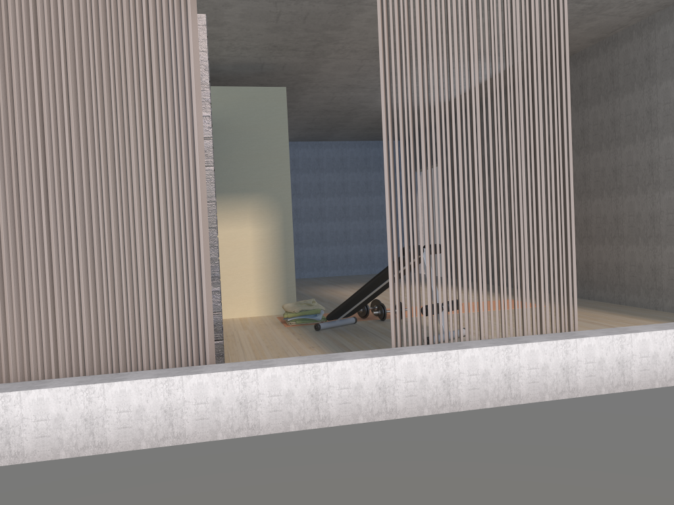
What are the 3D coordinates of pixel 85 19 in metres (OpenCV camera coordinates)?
(-1.17, -1.08, 2.71)

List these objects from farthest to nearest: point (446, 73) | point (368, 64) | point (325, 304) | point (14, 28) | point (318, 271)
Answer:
point (318, 271) > point (325, 304) > point (368, 64) > point (446, 73) > point (14, 28)

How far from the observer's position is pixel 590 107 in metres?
6.35

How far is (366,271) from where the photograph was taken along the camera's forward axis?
1214cm

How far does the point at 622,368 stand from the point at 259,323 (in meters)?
3.63

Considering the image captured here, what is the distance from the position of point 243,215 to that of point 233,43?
177cm

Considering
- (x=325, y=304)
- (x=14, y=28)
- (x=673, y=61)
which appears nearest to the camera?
(x=14, y=28)

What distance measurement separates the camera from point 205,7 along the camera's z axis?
4771mm

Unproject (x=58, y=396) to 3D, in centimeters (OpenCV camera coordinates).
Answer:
(-120, 62, 251)

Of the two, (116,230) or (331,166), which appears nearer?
(116,230)

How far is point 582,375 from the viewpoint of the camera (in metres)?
3.07

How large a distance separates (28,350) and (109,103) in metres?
1.21

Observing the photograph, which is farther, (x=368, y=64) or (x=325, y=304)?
(x=325, y=304)

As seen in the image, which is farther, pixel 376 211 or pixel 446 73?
pixel 376 211

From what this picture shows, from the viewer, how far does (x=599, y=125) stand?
6221 mm

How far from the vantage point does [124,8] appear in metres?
2.73

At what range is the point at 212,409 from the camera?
2.65 m

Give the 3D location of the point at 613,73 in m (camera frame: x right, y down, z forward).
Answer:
(2.82, -1.83, 5.97)

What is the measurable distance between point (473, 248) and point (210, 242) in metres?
1.47

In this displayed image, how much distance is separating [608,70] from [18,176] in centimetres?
565

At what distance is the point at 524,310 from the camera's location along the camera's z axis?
3218mm

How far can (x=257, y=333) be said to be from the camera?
17.4ft

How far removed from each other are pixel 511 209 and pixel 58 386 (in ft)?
7.89
